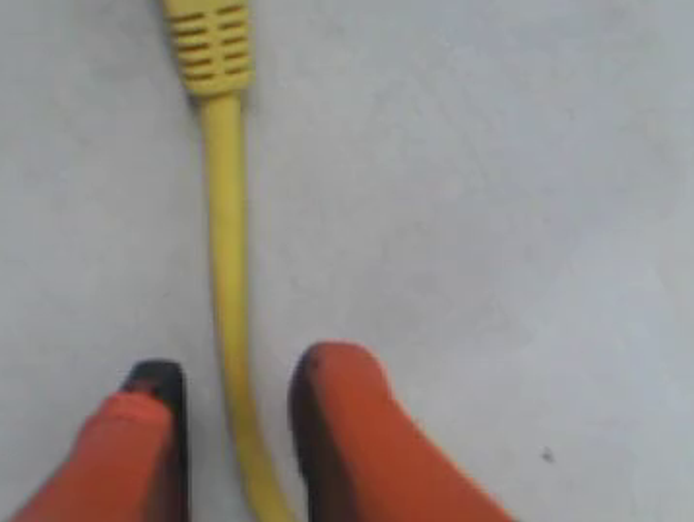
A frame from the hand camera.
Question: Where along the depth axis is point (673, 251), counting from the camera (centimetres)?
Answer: 15.6 cm

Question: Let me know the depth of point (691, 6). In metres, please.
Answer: 0.144 m

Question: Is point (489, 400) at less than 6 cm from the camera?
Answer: no

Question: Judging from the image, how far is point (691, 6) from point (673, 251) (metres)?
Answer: 0.037 m

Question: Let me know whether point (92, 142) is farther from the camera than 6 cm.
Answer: yes

